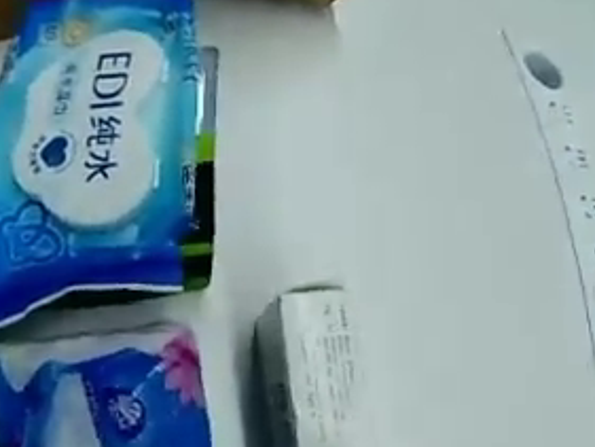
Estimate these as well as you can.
In this image, the depth of the blue tissue pack at pixel (102, 441) is roughly 0.13 m.
The long white strip at pixel (577, 189) appears at a camera distance of 0.29 m.
Relative to the camera, the small white carton at pixel (322, 428) sits at a depth of 0.14 m.
The blue tissue pack at pixel (102, 441) and the small white carton at pixel (322, 428) are 0.08 m apart.
Weighing the point at (134, 24) against the point at (543, 168) for camera distance, the nearer is the point at (134, 24).
The camera's distance to the point at (490, 9) comes out to 0.35 m.
The camera's distance to the point at (494, 416) comes out to 0.22 m.
The point at (136, 75) is at a depth of 0.21 m.
